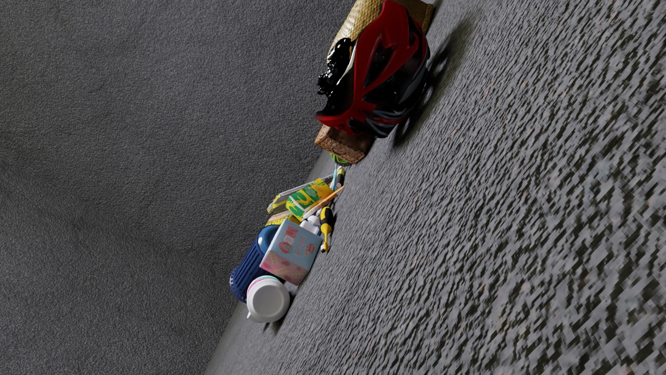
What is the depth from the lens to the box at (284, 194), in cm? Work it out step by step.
Edges: (266, 210), (331, 174)
True size parallel to the image plane ≈ 21.8 cm
Size in the image = √((331 − 266)² + (210 − 174)²) = 74 px
Focal length ≈ 480 px
Depth = focal length × true size / size in the image = 480 × 21.8 / 74 = 141.4 cm
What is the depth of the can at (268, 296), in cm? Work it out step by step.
Edges: (268, 275), (268, 322)
True size parallel to the image plane ≈ 10.4 cm
Size in the image = 322 − 275 = 47 px
Depth = focal length × true size / size in the image = 480 × 10.4 / 47 = 106.2 cm
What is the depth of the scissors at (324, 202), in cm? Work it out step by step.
Edges: (302, 216), (344, 186)
True size parallel to the image plane ≈ 12.5 cm
Size in the image = √((344 − 302)² + (216 − 186)²) = 52 px
Depth = focal length × true size / size in the image = 480 × 12.5 / 52 = 115.4 cm
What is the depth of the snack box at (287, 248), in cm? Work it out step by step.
Edges: (304, 228), (278, 277)
True size parallel to the image plane ≈ 11.8 cm
Size in the image = √((304 − 278)² + (277 − 228)²) = 55 px
Depth = focal length × true size / size in the image = 480 × 11.8 / 55 = 103.0 cm
